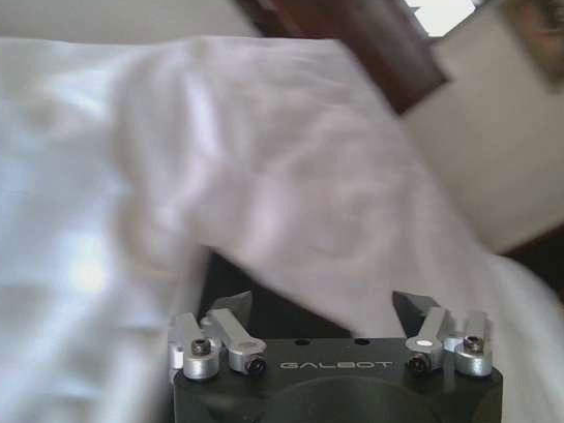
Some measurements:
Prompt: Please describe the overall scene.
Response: A large expanse of rumpled, pale fabric fills much of the view and appears blurred. A robotic gripper with metallic jaws is visible at the bottom edge. In the background there are a light wall and some dark brown shapes, with a bright patch near the top.

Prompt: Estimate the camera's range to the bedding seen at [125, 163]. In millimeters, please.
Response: ~318 millimeters.

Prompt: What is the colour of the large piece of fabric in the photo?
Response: White

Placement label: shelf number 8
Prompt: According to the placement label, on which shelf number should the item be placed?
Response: Shelf number 8

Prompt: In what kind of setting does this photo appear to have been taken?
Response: The photo appears to have been taken indoors, in a room with a light-coloured wall.

